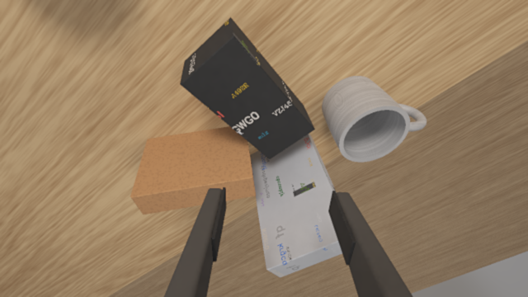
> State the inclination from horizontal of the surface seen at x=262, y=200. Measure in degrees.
90 degrees.
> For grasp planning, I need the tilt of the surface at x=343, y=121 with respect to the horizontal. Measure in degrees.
90 degrees.
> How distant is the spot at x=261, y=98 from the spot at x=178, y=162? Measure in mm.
111 mm.
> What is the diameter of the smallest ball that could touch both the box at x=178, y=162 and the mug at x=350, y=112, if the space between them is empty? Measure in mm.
91 mm.
